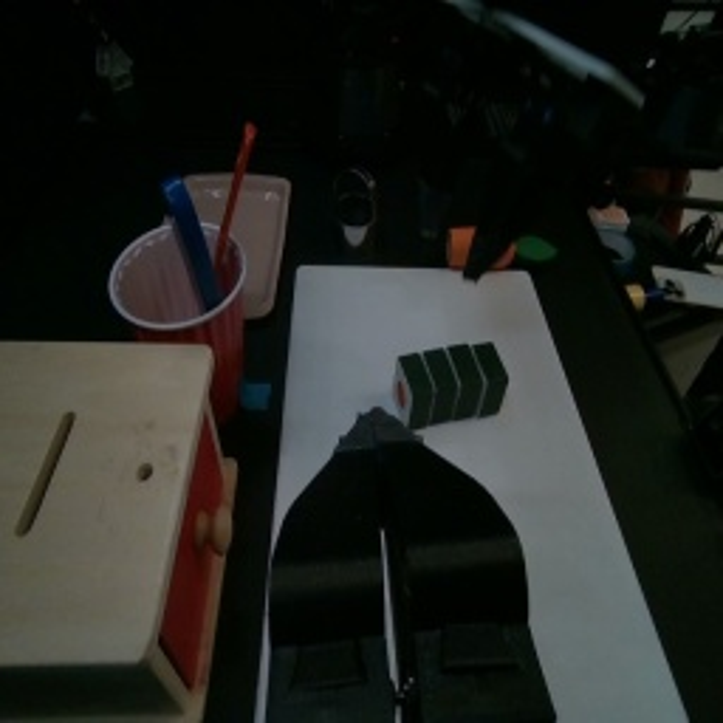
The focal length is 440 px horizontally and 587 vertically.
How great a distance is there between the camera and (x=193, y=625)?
0.258 meters

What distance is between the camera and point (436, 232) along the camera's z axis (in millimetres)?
539

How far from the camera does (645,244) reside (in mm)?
607

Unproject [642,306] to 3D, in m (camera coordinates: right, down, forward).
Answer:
(0.345, -0.053, 0.535)

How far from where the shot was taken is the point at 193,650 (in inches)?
10.11

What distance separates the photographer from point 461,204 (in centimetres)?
55.0

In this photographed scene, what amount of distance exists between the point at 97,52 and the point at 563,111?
0.731 meters

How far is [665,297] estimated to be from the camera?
1.779ft

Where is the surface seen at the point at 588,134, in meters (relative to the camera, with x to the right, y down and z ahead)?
(0.127, -0.097, 0.243)

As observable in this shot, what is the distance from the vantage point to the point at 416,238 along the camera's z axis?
519mm

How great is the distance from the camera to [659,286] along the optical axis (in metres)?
0.556

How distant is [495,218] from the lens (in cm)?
31.1

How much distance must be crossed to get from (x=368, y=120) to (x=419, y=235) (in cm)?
15.6

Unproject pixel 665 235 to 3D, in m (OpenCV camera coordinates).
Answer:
(0.435, -0.138, 0.622)

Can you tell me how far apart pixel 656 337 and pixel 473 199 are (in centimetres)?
25.7
